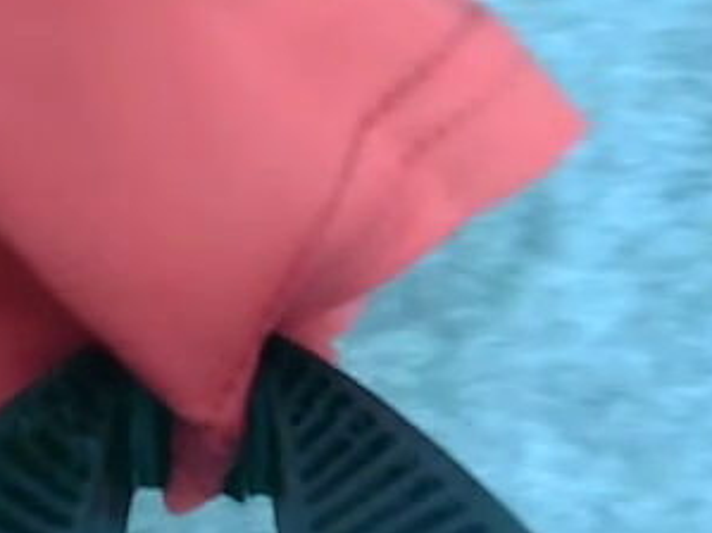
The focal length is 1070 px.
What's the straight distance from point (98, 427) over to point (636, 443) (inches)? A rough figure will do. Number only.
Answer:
3
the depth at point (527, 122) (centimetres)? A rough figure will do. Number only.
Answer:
15
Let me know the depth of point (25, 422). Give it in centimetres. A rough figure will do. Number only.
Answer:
10
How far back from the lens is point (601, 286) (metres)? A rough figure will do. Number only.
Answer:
0.15
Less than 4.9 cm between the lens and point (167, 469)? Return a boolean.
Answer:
False
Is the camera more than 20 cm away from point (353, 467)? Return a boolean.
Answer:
False
